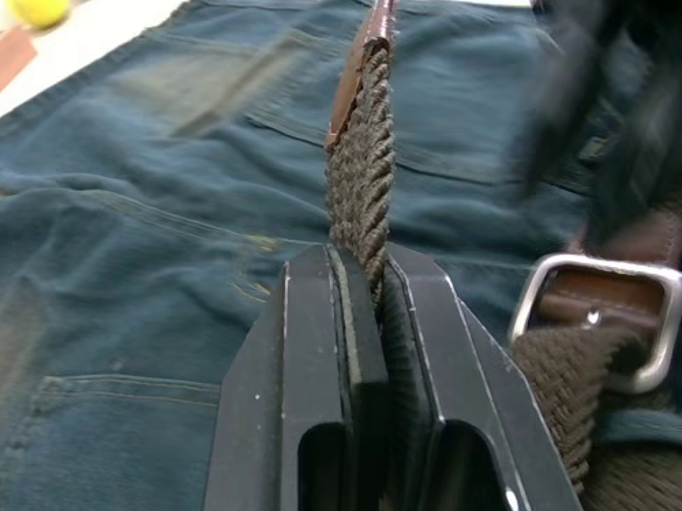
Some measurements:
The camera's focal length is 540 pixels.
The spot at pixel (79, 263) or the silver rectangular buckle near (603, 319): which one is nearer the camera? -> the silver rectangular buckle near (603, 319)
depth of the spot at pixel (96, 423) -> It's roughly 21.2 centimetres from the lens.
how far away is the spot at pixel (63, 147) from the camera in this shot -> It's 37.9 centimetres away.
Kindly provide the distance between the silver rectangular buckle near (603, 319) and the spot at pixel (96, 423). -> I get 19.2 centimetres.
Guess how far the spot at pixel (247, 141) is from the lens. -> Somewhere near 31.8 centimetres.
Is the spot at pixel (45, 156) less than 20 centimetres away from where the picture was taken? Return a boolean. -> false
